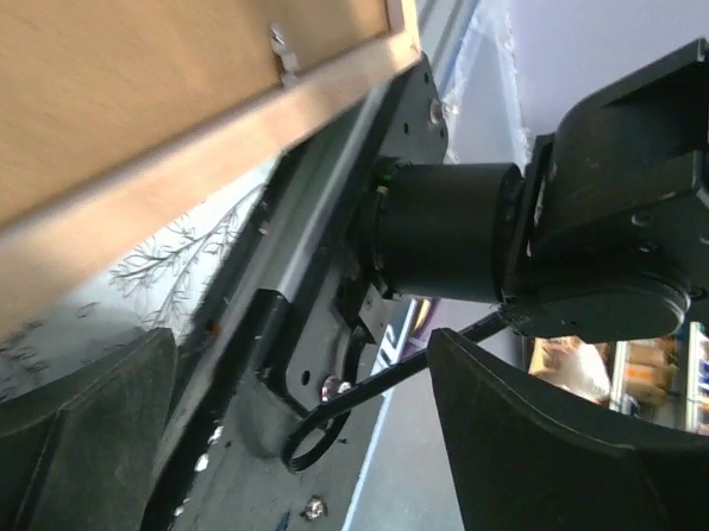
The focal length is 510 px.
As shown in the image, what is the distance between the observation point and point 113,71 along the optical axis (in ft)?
0.416

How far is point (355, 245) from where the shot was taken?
230 mm

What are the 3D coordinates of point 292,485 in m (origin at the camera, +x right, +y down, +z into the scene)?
(-0.026, 0.092, 0.211)

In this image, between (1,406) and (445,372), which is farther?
(445,372)

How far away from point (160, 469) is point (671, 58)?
212 millimetres

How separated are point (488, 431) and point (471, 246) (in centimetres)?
11.6

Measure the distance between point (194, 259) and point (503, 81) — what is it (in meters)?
0.393

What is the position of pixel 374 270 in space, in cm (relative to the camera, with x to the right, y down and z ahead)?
(0.8, 0.2, 23.3)

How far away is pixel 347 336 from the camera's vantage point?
230 millimetres

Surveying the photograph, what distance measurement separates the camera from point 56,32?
11.3 centimetres

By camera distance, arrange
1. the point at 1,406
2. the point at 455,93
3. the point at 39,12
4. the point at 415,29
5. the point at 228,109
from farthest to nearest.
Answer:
1. the point at 455,93
2. the point at 415,29
3. the point at 228,109
4. the point at 39,12
5. the point at 1,406

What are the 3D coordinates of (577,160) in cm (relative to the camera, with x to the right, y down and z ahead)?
(7.7, -3.6, 18.4)

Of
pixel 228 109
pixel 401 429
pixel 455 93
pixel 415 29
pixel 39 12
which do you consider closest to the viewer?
pixel 39 12

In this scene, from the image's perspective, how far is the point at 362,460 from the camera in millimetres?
266

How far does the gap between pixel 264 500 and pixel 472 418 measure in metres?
0.119

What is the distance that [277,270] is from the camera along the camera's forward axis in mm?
199

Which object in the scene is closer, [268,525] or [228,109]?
[228,109]

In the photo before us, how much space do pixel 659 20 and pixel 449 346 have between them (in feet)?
1.485

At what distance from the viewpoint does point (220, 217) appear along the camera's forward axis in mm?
168

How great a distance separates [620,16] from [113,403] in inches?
20.06

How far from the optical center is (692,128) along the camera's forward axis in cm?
15.8

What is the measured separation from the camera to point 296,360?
0.196 m

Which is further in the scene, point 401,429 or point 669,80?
point 401,429
